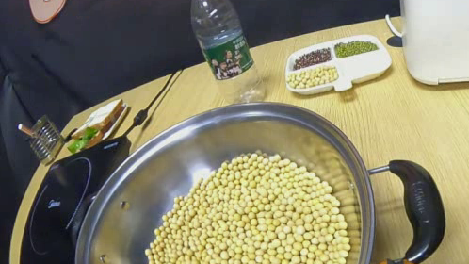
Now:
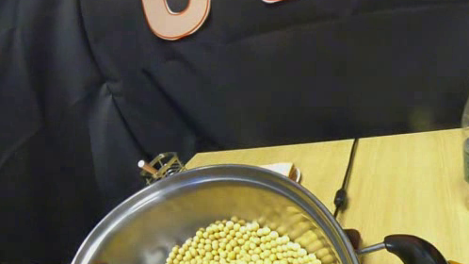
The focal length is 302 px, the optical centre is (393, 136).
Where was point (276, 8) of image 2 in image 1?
out of view
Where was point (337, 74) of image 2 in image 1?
[162, 18]
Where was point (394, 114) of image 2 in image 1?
hidden
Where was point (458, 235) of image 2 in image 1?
hidden
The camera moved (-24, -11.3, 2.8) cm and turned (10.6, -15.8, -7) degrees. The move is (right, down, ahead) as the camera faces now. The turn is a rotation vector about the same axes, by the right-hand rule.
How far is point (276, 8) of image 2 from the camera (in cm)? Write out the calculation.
Same point in image 1: out of view, so can't triangulate
Depth ≈ 59.9 cm
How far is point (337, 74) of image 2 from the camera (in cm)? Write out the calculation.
Same point in image 1: (162, 18)
Lens distortion: too large to triangulate
Depth ≈ 69.9 cm
